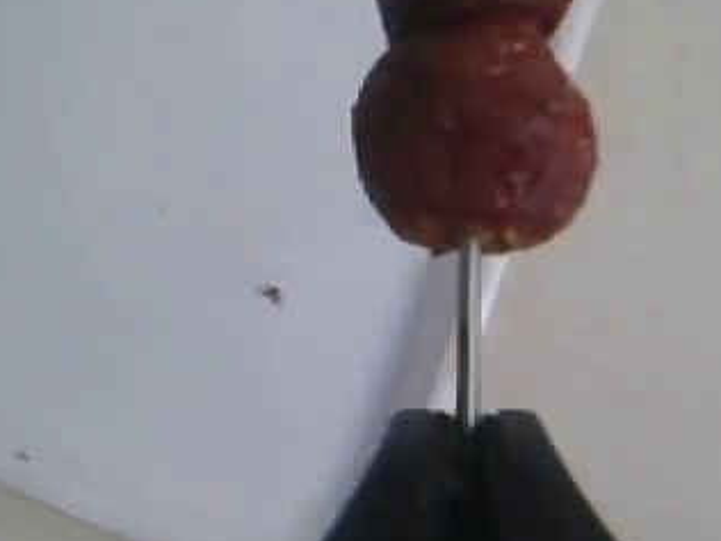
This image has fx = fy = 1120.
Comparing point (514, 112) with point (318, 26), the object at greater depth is point (318, 26).
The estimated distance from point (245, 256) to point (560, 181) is 204 mm.
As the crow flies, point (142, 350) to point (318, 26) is 99 mm.
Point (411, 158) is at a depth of 103 mm.
